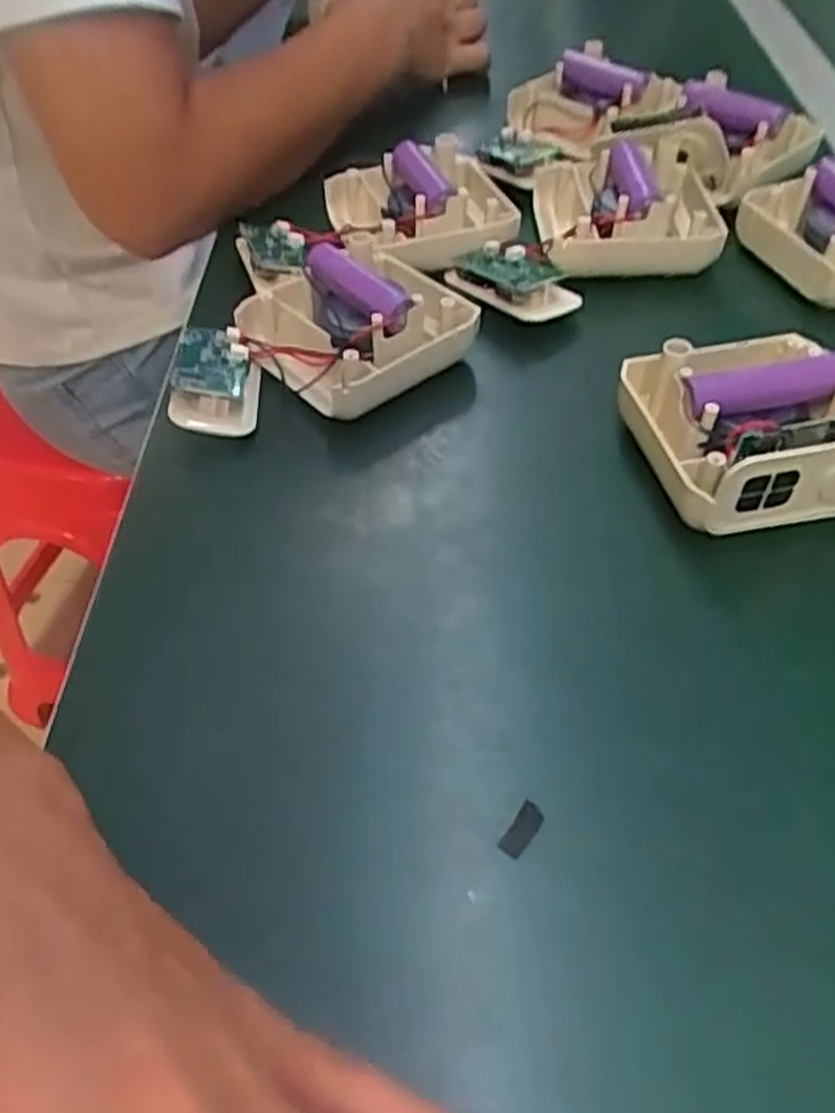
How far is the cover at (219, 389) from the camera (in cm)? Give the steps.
Endpoints: (216, 328), (216, 437)
Physical span ≈ 5.2 cm
Span in pixels = 437 - 328 = 109 px
Focal length ≈ 850 px
Distance from the camera = focal length · physical span / span in pixels = 850 · 5.2 / 109 = 40.6 cm
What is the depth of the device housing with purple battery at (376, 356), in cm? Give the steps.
Endpoints: (232, 323), (479, 323)
Physical span ≈ 12.2 cm
Span in pixels = 479 - 232 = 247 px
Distance from the camera = focal length · physical span / span in pixels = 850 · 12.2 / 247 = 42.0 cm
